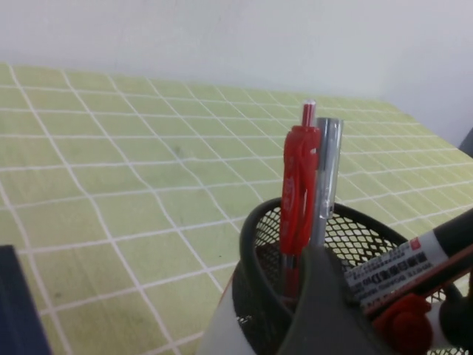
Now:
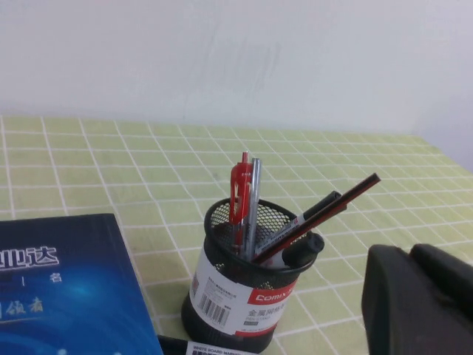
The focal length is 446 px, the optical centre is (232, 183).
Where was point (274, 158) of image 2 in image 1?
[248, 126]
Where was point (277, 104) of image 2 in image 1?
[243, 53]
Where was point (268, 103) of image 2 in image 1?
[232, 52]
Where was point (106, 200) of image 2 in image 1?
[0, 199]
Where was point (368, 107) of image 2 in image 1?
[344, 64]
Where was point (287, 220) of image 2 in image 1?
[374, 238]
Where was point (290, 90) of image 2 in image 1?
[260, 35]
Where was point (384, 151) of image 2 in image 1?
[364, 119]
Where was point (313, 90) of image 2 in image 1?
[287, 37]
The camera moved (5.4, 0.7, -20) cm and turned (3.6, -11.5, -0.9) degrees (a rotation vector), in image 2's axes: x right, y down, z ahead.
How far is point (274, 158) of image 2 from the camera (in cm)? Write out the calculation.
Match in image 1: (248, 126)
Lens distortion: small
Corrected for the turn = (248, 126) rotated by (-3.6, 11.5, 0.9) degrees = (340, 154)
Parallax in x = 340 − 274 = 66 px
Pixels from centre = 340 − 232 = 108 px
Depth = (focal length × move right − pixels from centre × move ahead) / parallax = (446 × 5.4 − 108 × (-20)) / 66 = (2408.4 − (-2160)) / 66 = 4568.4 / 66 = 69.2 cm
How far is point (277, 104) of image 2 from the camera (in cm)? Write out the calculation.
Match in image 1: (243, 53)
Lens distortion: small
Corrected for the turn = (243, 53) rotated by (-3.6, 11.5, 0.9) degrees = (335, 81)
Parallax in x = 335 − 277 = 58 px
Pixels from centre = 335 − 232 = 103 px
Depth = (focal length × move right − pixels from centre × move ahead) / parallax = (446 × 5.4 − 103 × (-20)) / 58 = (2408.4 − (-2060)) / 58 = 4468.4 / 58 = 77.0 cm
